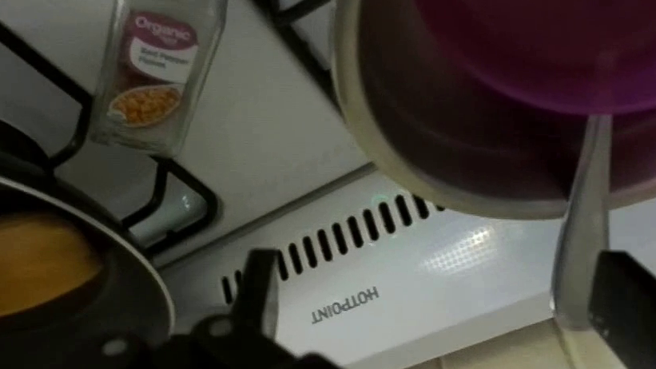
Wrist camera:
1. How much larger is the depth of the point at (375, 200) than that of the purple bowl at pixel (590, 5) in centimetres? No need to be exact.
15 centimeters, approximately.
2. depth of the point at (116, 112)
(Unit: centimetres) No need to be exact.
Roughly 26 centimeters.
3. More than 9 centimeters between the camera and the point at (654, 25)? True or false?
true
4. Find the distance between the silver bowl at pixel (414, 105) and the camera. (Unit: centimetres) No need to be exact.
21 centimeters, roughly.
5. Calculate the distance from the purple bowl at pixel (590, 5) to the silver bowl at pixel (414, 105). (Unit: centimetres) No need to be exact.
7 centimeters or so.
6. From where the camera sits, does the wooden spoon at pixel (6, 260) lie nearer than the metal utensil handle at pixel (583, 228)? True or false?
false
